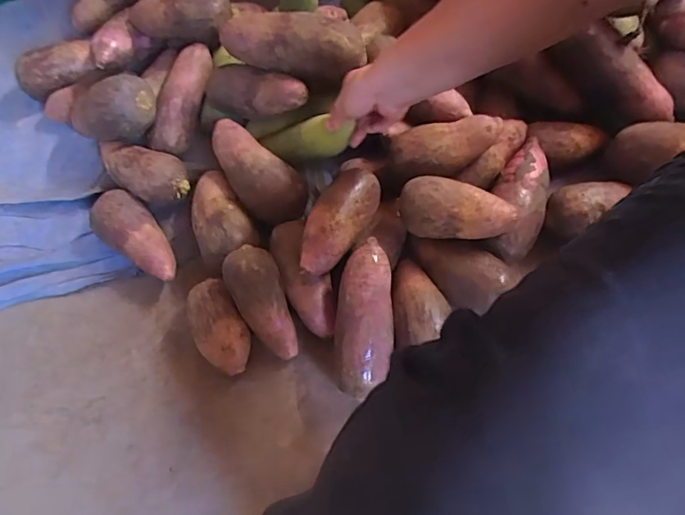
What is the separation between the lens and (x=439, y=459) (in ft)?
0.616

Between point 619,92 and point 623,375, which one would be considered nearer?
point 623,375

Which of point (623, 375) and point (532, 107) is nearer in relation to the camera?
point (623, 375)

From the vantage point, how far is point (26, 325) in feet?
2.304

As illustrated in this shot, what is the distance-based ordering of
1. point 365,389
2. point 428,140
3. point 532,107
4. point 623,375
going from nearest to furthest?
point 623,375 → point 365,389 → point 428,140 → point 532,107

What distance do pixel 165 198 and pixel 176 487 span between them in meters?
0.374

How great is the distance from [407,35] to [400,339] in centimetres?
32.7

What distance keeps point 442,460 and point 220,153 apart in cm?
57.4

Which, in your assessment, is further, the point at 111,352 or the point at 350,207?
the point at 111,352

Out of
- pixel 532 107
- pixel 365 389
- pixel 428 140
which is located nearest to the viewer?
pixel 365 389

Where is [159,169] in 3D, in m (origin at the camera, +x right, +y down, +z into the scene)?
(-0.246, -0.118, 0.678)

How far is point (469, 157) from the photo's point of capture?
0.638 m

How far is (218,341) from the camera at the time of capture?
0.602 meters

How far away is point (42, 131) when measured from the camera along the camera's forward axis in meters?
0.814

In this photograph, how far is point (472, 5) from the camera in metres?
0.395

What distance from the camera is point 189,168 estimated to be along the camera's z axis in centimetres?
76.7

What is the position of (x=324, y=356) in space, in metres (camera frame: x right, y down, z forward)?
(-0.022, 0.125, 0.640)

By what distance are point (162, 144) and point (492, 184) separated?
0.474 m

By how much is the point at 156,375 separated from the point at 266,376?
0.478ft

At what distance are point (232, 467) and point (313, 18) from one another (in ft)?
1.855

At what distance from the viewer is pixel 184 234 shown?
73.5 centimetres

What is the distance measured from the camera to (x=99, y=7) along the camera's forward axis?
870mm

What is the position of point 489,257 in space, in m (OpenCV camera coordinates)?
(0.177, 0.000, 0.607)
